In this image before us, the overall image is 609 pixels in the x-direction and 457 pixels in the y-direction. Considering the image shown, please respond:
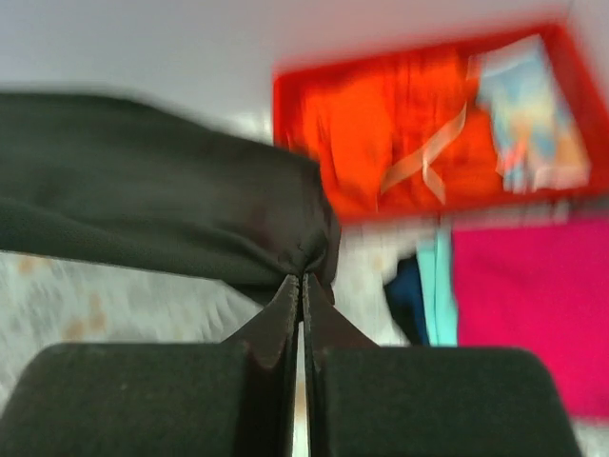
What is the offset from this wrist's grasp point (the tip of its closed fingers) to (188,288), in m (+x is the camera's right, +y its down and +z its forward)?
(-0.173, 0.066, 0.413)

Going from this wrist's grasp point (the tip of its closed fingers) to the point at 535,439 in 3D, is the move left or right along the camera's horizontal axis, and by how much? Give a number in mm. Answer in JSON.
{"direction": "right", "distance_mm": 20}

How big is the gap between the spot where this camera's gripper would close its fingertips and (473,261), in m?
0.339

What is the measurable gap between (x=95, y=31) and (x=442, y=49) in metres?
0.526

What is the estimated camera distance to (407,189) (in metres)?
0.524

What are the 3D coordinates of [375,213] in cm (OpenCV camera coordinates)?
(9.0, -2.4, 47.8)

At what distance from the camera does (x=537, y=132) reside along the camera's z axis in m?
0.501

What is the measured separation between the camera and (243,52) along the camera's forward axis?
1.926 feet

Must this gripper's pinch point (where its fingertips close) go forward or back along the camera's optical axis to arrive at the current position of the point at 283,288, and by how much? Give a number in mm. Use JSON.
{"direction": "back", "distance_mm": 24}

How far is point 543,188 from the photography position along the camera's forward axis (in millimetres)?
444

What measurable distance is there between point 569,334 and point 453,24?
1.481ft

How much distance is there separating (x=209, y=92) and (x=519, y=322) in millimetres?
585

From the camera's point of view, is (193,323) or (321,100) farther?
(321,100)

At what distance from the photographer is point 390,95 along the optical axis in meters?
0.570

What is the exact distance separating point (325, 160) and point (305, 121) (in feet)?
0.308

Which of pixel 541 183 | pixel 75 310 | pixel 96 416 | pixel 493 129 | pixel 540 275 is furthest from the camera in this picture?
pixel 75 310

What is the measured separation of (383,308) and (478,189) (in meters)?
0.197

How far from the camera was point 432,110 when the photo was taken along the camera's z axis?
21.21 inches

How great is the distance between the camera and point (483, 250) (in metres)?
0.427

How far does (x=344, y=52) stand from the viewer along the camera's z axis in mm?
590

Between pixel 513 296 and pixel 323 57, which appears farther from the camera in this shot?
pixel 323 57

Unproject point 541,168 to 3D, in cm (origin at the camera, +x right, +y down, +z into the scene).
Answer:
(29.2, -7.8, 45.6)

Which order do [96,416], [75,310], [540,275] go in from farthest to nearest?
[75,310] > [540,275] > [96,416]

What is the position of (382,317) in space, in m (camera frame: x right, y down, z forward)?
(0.101, 0.111, 0.488)

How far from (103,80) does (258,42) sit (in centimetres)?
28.0

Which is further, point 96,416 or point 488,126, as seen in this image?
point 488,126

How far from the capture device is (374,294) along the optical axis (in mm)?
503
